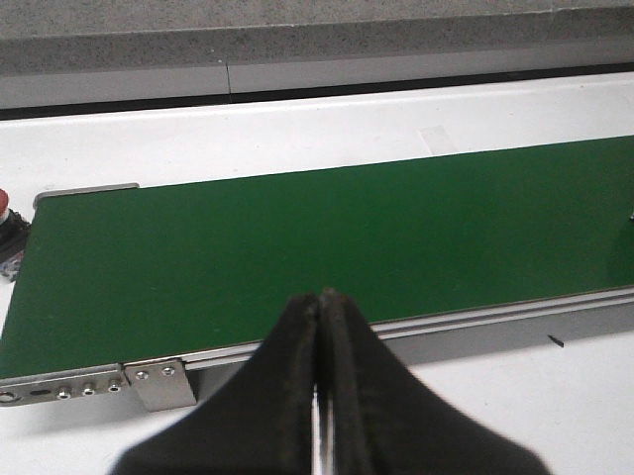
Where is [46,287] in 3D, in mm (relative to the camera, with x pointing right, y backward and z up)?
(-180, -325, -48)

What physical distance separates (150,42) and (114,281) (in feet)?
0.934

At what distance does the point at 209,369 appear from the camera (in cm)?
36.2

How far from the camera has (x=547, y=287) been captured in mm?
332

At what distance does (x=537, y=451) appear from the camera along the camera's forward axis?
0.328 metres

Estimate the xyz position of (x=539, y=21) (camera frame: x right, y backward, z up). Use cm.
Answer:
(24.9, -55.1, 21.9)

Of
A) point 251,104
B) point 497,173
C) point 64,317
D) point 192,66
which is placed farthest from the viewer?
point 251,104

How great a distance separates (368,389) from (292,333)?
23 millimetres

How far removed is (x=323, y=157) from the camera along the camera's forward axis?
0.520m

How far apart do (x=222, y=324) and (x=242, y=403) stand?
0.249 metres

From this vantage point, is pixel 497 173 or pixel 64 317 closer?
pixel 64 317

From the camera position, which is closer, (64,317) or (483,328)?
(64,317)

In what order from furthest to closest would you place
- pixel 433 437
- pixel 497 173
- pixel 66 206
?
pixel 497 173
pixel 66 206
pixel 433 437

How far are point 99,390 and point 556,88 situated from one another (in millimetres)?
599

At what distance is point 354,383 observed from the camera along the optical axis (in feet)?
0.246

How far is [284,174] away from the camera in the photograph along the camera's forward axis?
40.2 centimetres

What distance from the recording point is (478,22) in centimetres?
54.1

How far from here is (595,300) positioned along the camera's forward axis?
1.104 ft

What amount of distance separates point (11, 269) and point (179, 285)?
17.5 cm

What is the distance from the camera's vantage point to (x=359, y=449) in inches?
2.51

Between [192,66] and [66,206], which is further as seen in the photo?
[192,66]

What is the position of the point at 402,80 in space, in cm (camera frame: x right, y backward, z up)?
(10.5, -60.2, 16.7)

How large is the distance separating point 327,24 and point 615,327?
39.2 cm
